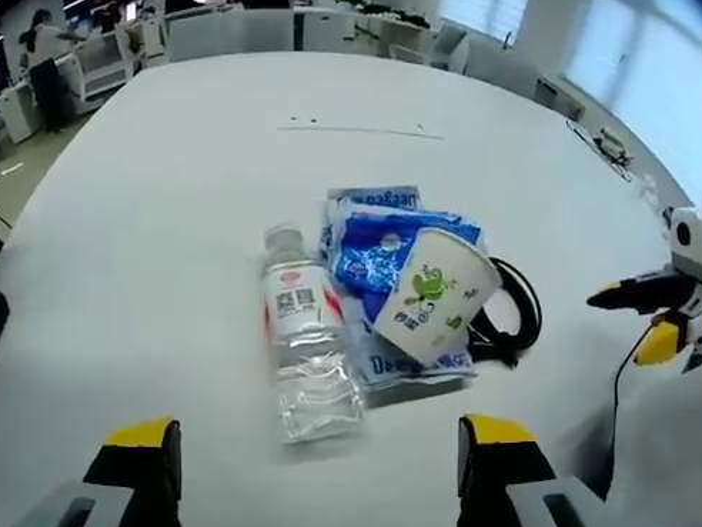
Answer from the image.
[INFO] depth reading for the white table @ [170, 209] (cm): 30.1
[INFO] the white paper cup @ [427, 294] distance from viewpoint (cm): 19.2
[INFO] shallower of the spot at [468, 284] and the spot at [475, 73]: spot at [468, 284]
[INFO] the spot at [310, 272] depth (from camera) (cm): 20.8
